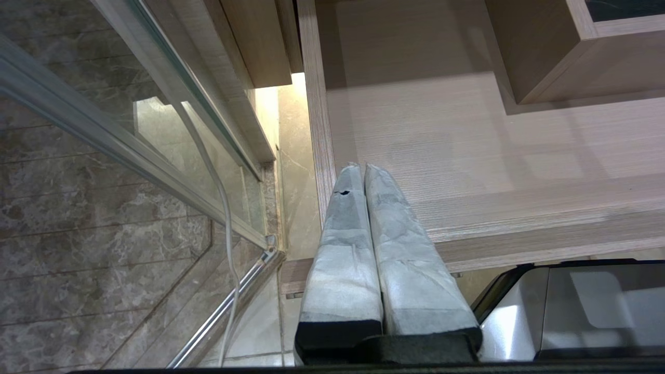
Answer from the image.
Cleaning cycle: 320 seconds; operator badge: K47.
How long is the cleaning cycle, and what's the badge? The cleaning cycle is 320 seconds and the operator badge is K47.
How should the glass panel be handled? Move it slowly by its frame and avoid knocking the glass.
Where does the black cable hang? The cable is white; it hangs by the glass.
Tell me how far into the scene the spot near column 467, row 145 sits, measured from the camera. 366 millimetres.
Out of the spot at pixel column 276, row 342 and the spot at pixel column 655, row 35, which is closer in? The spot at pixel column 655, row 35.
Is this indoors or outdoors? Indoors
